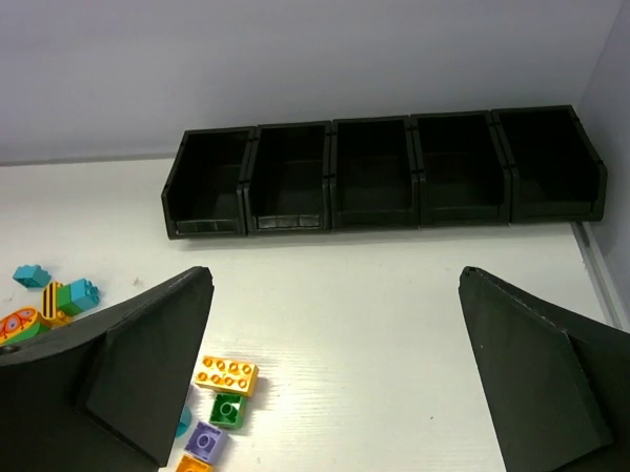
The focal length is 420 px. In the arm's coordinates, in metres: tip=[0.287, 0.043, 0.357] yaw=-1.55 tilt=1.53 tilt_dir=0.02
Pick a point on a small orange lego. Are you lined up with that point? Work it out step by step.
Small orange lego: at (218, 374)
Going straight down, the gripper lands at: (371, 452)
Gap right in the picture ≈ -0.165 m
Gap up in the picture ≈ 0.073 m
Picture right, in the arm's axes = (cos(yaw), sin(yaw)) = (cos(-1.55), sin(-1.55)) = (0.021, -1.000)
Picture up, in the arm's axes = (-sin(yaw), cos(yaw)) = (1.000, 0.021)
Move = gap right × picture right + gap up × picture up = -0.165 × (0.021, -1.000) + 0.073 × (1.000, 0.021) = (0.070, 0.167) m
Goal = tip + move = (0.287, 0.043) + (0.070, 0.167) = (0.357, 0.210) m
Distance to move = √(0.070² + 0.167²) = 0.181 m
Lined up (within 0.02 m)? 0.181 ≥ 0.02, so no
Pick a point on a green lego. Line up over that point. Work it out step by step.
Green lego: at (229, 406)
Going straight down, the gripper lands at: (371, 452)
Gap right in the picture ≈ -0.154 m
Gap up in the picture ≈ 0.045 m
Picture right, in the arm's axes = (cos(yaw), sin(yaw)) = (cos(-1.55), sin(-1.55)) = (0.021, -1.000)
Picture up, in the arm's axes = (-sin(yaw), cos(yaw)) = (1.000, 0.021)
Move = gap right × picture right + gap up × picture up = -0.154 × (0.021, -1.000) + 0.045 × (1.000, 0.021) = (0.042, 0.155) m
Goal = tip + move = (0.287, 0.043) + (0.042, 0.155) = (0.329, 0.198) m
Distance to move = √(0.042² + 0.155²) = 0.161 m
Already lined up (within 0.02 m)? 0.161 ≥ 0.02, so no
